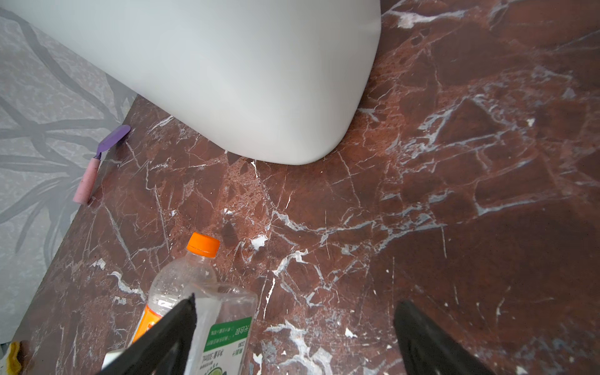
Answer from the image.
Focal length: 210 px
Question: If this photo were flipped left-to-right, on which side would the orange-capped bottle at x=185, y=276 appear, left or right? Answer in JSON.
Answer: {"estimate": "right"}

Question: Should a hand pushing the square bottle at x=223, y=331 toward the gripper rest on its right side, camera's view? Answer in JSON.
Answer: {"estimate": "no"}

